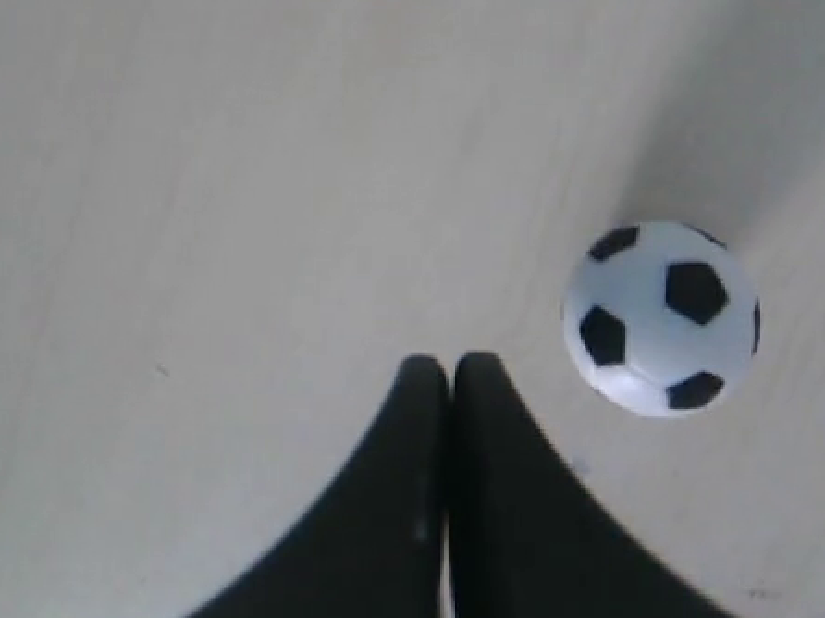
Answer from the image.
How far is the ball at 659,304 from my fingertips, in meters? 0.048
